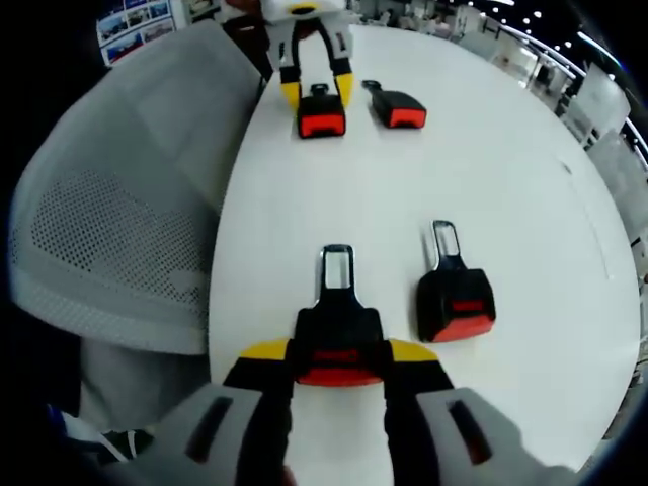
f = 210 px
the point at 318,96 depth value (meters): 0.206
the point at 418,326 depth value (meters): 0.126
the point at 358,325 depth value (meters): 0.117
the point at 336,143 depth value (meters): 0.203
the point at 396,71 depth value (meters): 0.311
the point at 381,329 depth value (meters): 0.117
